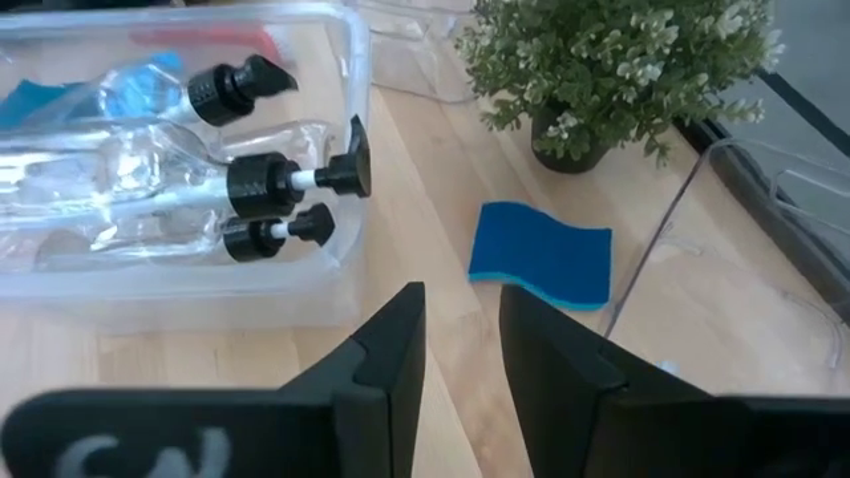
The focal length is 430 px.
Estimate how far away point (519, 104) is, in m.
0.27
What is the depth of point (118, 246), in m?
0.21
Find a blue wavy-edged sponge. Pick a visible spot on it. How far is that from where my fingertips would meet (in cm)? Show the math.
Where the fingertips would meet: pixel (465, 310), depth ≈ 10.9 cm
Blue wavy-edged sponge: pixel (541, 254), depth ≈ 33.9 cm
Ahead = object depth - fingertip depth = 33.9 - 10.9 = 23.0 cm
Right of the fingertips ≈ 8.2 cm
Down from the fingertips ≈ -0.5 cm
Total distance = √(ahead² + right² + down²) = √(23.0² + 8.2² + (-0.5)²) = 24.4 cm
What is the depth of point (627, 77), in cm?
23.0
